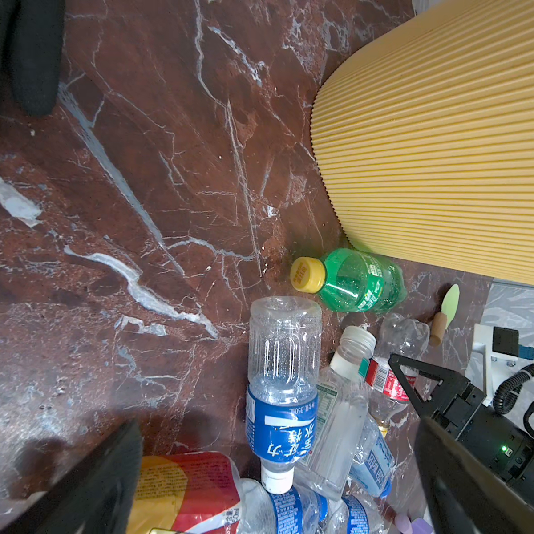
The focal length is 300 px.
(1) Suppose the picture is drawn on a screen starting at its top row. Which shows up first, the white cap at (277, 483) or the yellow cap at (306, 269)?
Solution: the yellow cap
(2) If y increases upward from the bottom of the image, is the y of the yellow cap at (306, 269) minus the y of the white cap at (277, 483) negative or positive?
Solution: positive
